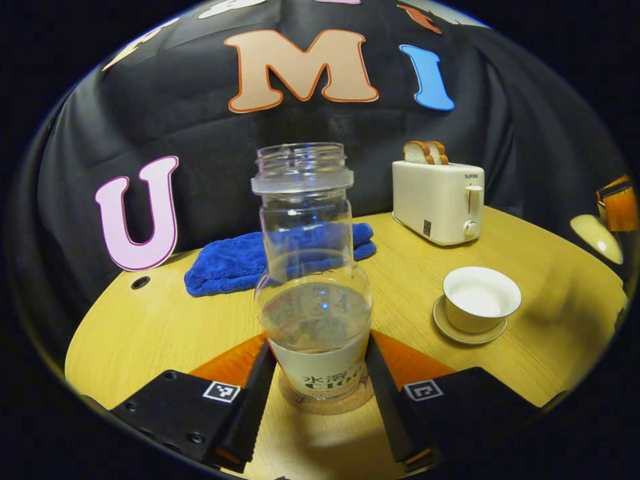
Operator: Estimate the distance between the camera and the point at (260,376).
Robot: 3.4 inches
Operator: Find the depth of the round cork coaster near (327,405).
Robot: 4.4 inches
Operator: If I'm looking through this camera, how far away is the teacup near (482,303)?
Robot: 6.1 inches
